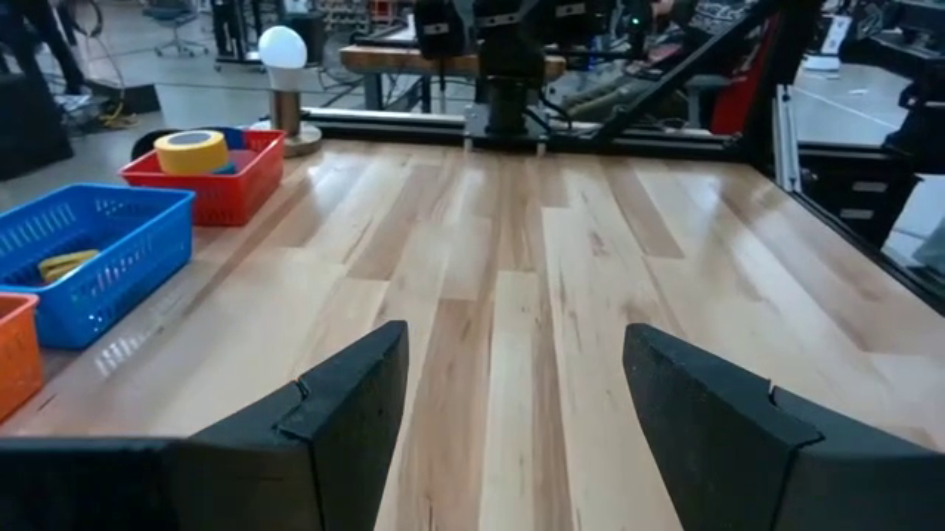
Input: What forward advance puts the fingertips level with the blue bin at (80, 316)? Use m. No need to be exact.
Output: 0.18m
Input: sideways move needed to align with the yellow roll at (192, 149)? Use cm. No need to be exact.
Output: left by 27cm
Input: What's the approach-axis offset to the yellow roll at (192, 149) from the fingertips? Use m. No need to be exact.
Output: 0.36m
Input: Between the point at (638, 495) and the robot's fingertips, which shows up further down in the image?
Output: the point at (638, 495)
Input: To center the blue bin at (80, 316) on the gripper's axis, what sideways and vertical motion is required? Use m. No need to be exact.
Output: left by 0.26m / down by 0.08m
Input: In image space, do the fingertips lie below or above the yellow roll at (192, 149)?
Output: below
